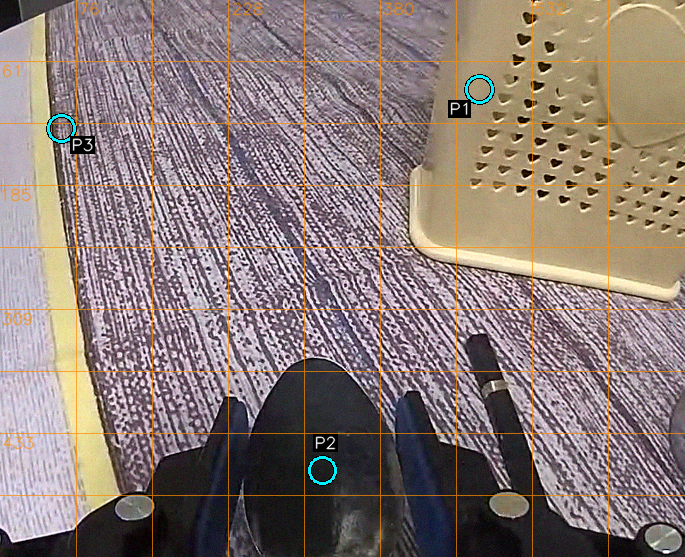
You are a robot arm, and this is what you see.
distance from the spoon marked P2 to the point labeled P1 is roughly 11.9cm
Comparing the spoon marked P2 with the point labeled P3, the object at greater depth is the point labeled P3.
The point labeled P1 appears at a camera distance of 15.1cm.
